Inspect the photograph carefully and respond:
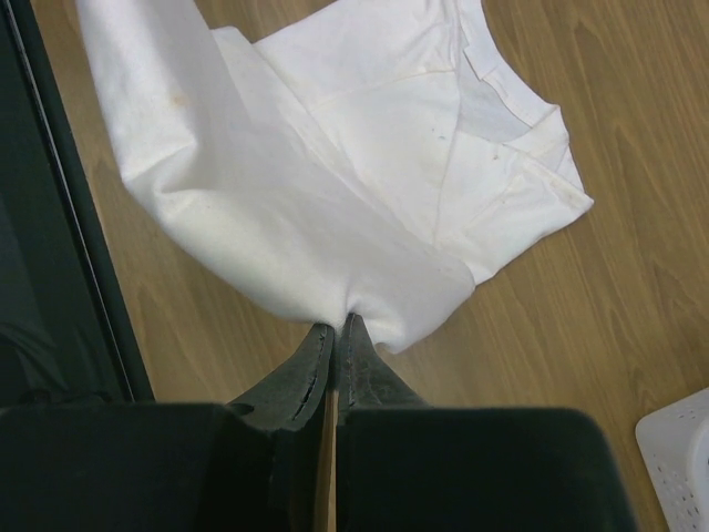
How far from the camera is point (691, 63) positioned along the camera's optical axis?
427 millimetres

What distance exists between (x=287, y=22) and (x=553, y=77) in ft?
0.81

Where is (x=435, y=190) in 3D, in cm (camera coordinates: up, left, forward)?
(6.9, -6.9, 38.3)

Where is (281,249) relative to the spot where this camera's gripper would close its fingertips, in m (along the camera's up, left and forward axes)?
(0.025, 0.019, -0.010)

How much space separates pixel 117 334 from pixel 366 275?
282mm

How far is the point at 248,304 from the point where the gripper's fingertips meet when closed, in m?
0.23

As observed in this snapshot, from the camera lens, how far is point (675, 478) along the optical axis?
0.34 m

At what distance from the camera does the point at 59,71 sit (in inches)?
13.85

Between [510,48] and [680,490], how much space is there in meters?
0.40

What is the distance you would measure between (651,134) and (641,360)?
215 mm

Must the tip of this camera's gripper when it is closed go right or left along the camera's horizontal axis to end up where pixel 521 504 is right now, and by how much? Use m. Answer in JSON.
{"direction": "right", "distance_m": 0.016}

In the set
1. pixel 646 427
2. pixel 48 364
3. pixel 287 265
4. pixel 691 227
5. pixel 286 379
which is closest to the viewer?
pixel 286 379

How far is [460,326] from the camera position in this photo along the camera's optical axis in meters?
0.38

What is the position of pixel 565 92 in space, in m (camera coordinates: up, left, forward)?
(0.166, -0.196, 0.407)

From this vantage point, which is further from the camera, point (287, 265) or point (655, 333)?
point (655, 333)

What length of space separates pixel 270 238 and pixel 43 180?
310 mm

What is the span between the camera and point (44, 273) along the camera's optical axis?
342mm

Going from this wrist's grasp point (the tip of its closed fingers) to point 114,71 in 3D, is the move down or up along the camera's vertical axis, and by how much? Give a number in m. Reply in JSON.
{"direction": "up", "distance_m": 0.092}

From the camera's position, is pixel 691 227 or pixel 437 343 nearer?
pixel 437 343

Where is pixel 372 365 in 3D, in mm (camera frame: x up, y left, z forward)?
(-21, -4, 98)

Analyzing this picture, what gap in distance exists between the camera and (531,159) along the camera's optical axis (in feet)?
1.29

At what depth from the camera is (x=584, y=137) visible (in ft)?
1.33

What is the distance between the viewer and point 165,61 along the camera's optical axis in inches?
6.42

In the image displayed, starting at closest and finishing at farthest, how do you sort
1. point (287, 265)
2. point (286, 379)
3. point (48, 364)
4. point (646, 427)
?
1. point (286, 379)
2. point (287, 265)
3. point (48, 364)
4. point (646, 427)

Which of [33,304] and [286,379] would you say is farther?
[33,304]

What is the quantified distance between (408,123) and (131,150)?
10.73 inches

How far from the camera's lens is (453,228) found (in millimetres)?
381
